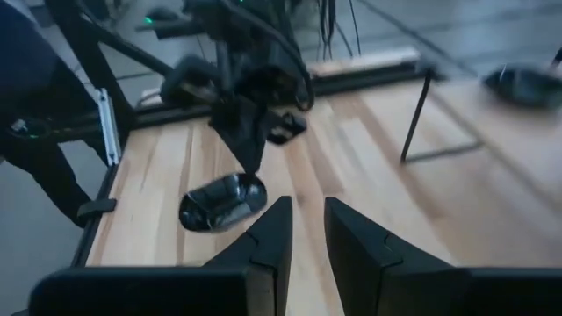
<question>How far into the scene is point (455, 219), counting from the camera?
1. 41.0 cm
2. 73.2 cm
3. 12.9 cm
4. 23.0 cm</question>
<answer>1. 41.0 cm</answer>
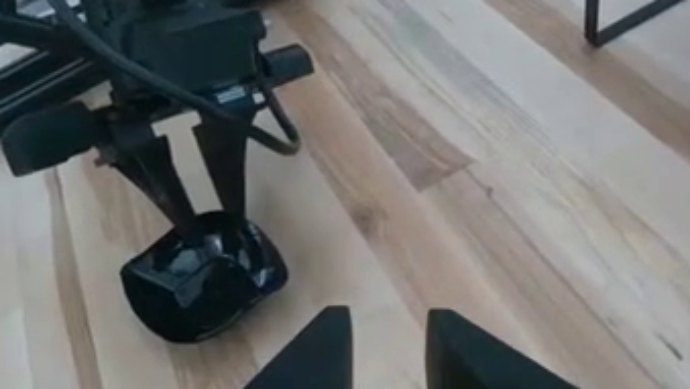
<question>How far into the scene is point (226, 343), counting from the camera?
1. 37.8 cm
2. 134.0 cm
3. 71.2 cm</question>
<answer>1. 37.8 cm</answer>
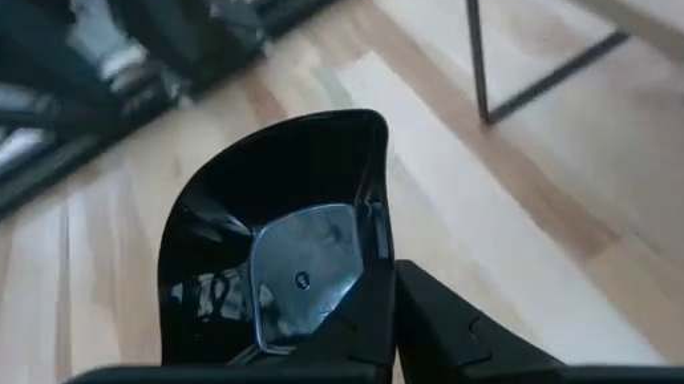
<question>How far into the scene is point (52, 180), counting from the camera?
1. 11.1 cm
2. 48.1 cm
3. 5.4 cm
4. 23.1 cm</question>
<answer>2. 48.1 cm</answer>
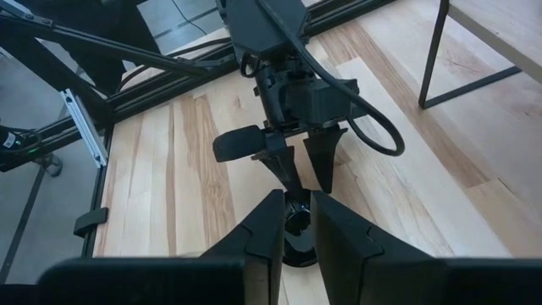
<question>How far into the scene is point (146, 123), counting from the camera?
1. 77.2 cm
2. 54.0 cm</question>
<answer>2. 54.0 cm</answer>
